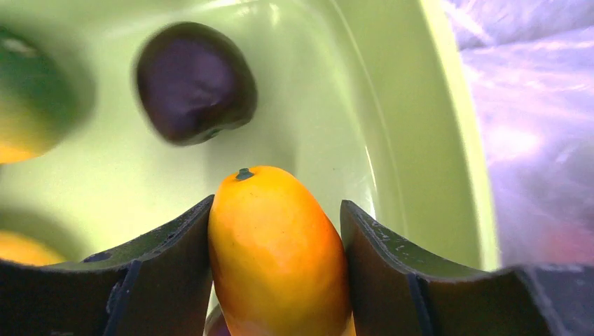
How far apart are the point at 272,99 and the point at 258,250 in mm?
123

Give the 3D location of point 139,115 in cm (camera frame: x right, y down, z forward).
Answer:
(-10.3, -3.5, 19.7)

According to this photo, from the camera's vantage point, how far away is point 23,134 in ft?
0.484

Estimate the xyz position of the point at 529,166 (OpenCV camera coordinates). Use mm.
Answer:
(167, -3, 214)

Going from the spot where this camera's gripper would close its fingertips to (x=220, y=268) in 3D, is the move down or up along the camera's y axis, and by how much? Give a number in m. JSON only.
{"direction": "down", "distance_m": 0.018}

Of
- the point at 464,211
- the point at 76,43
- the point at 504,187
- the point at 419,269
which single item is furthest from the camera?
the point at 504,187

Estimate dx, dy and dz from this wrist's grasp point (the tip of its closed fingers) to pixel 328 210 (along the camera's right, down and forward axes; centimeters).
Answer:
(2.9, 1.1, 6.2)

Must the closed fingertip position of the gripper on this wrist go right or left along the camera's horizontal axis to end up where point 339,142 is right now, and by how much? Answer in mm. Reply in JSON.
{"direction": "right", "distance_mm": 35}

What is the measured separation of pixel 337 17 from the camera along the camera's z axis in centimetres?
18.3

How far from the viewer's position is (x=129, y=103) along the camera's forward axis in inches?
7.72

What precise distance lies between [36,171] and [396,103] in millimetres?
235

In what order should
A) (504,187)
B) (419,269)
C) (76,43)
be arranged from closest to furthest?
(419,269) < (76,43) < (504,187)

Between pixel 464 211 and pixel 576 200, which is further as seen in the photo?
pixel 576 200

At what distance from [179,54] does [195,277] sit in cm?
10.3

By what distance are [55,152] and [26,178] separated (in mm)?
27

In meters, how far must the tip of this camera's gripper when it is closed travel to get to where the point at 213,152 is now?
0.078

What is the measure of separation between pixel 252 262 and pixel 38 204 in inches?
7.47

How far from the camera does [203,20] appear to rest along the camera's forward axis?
19.0cm

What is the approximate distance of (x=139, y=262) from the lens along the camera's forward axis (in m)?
0.069

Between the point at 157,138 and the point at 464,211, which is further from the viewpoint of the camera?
the point at 157,138

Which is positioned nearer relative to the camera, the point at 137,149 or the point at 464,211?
the point at 464,211

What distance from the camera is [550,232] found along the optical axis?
221mm

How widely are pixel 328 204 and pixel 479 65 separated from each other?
0.139 m

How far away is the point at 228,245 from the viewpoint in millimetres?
105

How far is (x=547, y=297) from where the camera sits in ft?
0.103

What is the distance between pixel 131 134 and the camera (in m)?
0.199

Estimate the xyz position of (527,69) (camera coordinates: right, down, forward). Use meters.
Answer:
(0.157, -0.068, 0.204)
